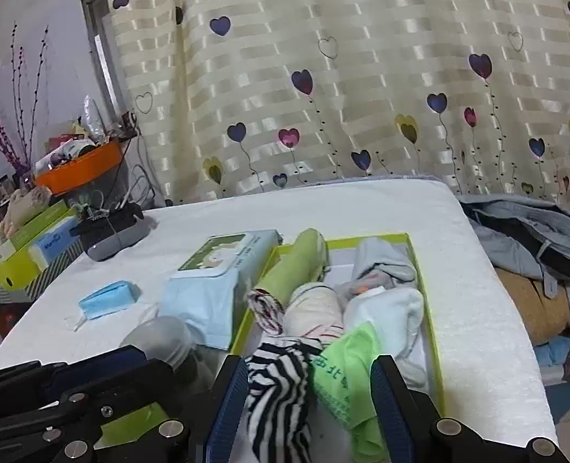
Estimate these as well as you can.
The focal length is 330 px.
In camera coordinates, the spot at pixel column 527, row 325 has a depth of 45.5 centimeters.
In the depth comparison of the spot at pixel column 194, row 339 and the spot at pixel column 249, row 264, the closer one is the spot at pixel column 194, row 339.
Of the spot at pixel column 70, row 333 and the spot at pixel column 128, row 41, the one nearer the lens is the spot at pixel column 70, row 333.
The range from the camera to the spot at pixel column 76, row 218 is 71.4 centimeters.
